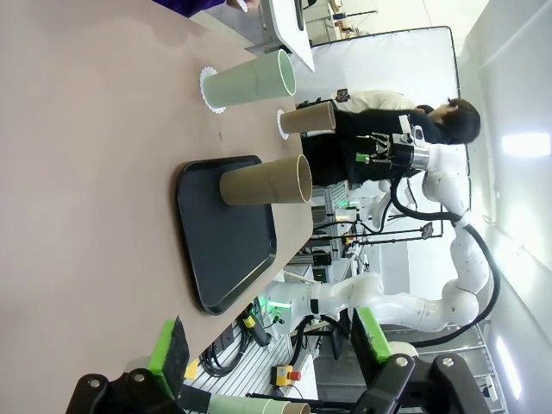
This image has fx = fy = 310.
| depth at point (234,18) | 2677 mm |
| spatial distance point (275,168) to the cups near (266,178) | 24 mm |
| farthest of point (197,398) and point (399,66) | point (399,66) |
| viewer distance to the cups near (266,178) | 530 mm |
